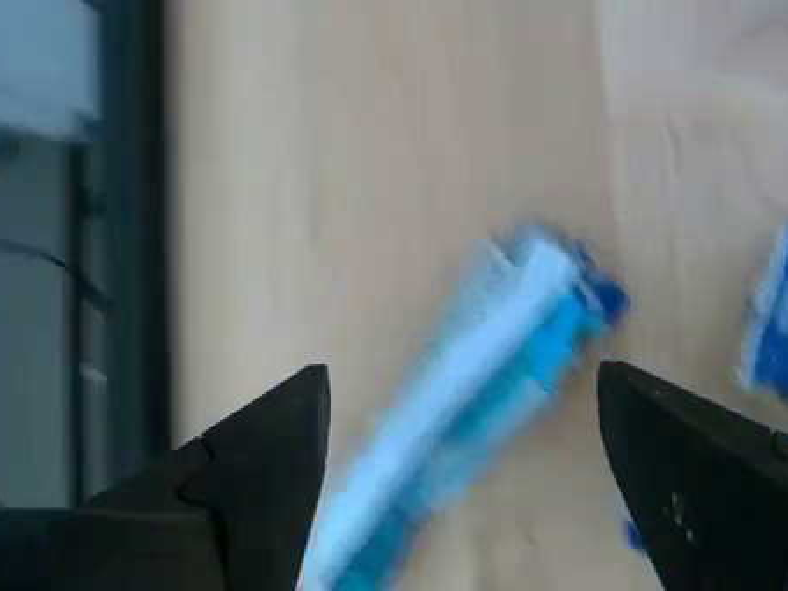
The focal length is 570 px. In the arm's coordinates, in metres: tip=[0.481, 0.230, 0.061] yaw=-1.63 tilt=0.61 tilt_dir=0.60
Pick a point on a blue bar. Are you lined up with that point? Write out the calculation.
Blue bar: pixel (456, 400)
Spot straight below the gripper: (518, 370)
Gap right in the picture ≈ -0.018 m
Gap up in the picture ≈ -0.008 m
Picture right, in the arm's axes = (cos(yaw), sin(yaw)) = (cos(-1.63), sin(-1.63)) = (-0.059, -0.998)
Picture up, in the arm's axes = (-sin(yaw), cos(yaw)) = (0.998, -0.059)
Move = gap right × picture right + gap up × picture up = -0.018 × (-0.059, -0.998) + (-0.008) × (0.998, -0.059) = (-0.007, 0.018) m
New position = tip + move = (0.481, 0.230) + (-0.007, 0.018) = (0.474, 0.248) m
Length of the move = √((-0.007)² + 0.018²) = 0.019 m
Lined up (within 0.02 m)? 0.019 < 0.02, so yes
